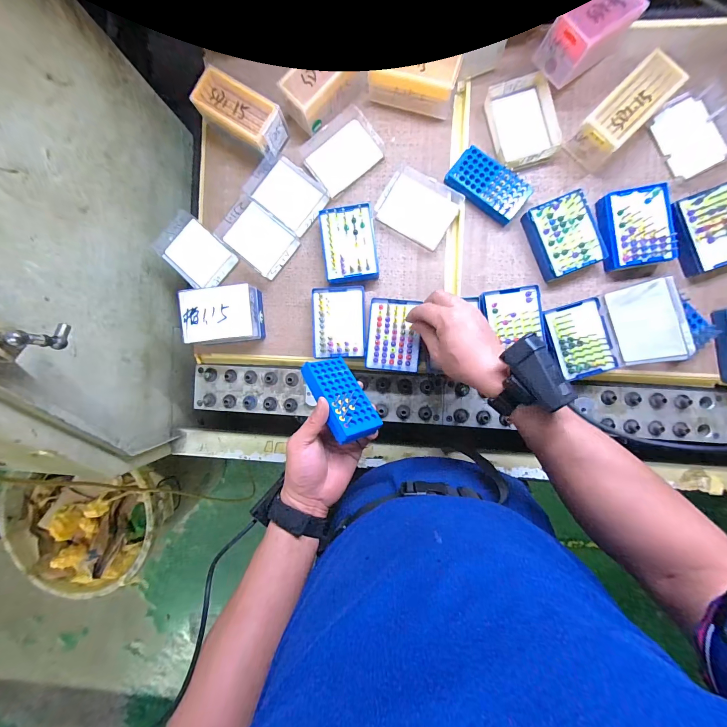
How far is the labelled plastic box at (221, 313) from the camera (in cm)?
47.4
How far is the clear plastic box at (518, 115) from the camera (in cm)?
45.1
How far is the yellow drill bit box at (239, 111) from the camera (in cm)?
46.3
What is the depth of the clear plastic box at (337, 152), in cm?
47.0
